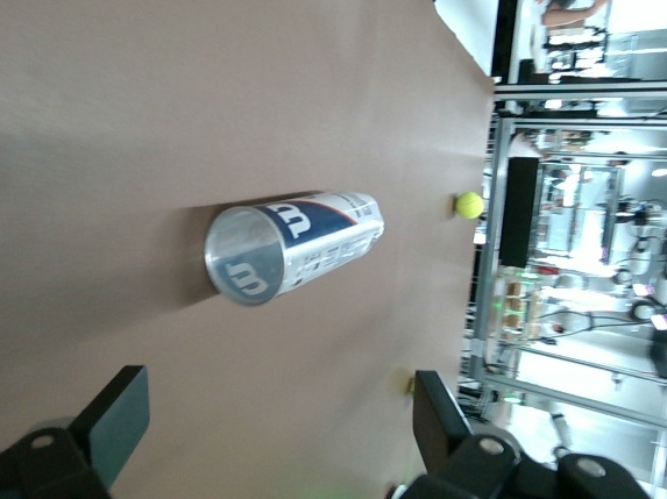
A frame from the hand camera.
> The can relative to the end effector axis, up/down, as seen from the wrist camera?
Estimate: 2.8 centimetres up.
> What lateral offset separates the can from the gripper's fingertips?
About 2.3 centimetres left.
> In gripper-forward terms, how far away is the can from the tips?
The can is 18.1 centimetres ahead.
